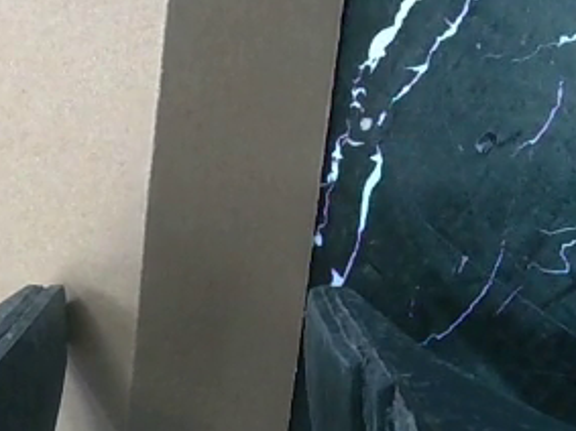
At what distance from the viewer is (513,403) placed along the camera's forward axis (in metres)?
0.090

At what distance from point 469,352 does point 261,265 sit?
0.048 meters

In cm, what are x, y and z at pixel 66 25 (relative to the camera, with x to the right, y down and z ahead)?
(-4.1, -3.5, 14.6)

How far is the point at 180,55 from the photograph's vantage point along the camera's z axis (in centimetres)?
13.8

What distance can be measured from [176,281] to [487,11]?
0.277ft

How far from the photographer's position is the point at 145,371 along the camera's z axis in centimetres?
14.6

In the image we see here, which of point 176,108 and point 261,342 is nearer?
point 176,108

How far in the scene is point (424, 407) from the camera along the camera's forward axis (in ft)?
0.287

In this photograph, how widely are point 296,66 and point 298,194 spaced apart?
1.12 inches

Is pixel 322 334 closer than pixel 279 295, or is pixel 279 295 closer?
pixel 322 334

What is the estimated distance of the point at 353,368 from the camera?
112mm

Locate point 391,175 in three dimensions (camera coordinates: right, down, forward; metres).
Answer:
(0.023, -0.009, 0.181)

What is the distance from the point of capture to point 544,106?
0.163 meters

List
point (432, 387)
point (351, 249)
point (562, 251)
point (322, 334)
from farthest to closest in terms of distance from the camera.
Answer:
1. point (351, 249)
2. point (562, 251)
3. point (322, 334)
4. point (432, 387)

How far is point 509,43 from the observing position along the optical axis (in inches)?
6.51

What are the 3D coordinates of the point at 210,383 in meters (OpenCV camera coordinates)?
(-0.016, 0.034, 0.164)

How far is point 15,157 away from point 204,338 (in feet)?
0.170

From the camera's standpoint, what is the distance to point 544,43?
16.2cm

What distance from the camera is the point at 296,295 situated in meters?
0.188

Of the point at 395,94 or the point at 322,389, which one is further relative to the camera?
the point at 395,94

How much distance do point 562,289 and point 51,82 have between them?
0.108 meters

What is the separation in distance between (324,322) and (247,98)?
0.159ft

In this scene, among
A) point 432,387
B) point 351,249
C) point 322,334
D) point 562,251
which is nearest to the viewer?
point 432,387
